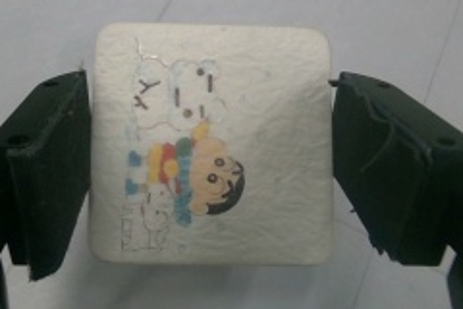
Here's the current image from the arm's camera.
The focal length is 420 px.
**Question:** Compared to 10 centimetres, is the small white card wider?
A. No
B. Yes
**Answer:** A

**Question:** Estimate the distance from the camera to the small white card.
A. 12.7 centimetres
B. 8.8 centimetres
**Answer:** B

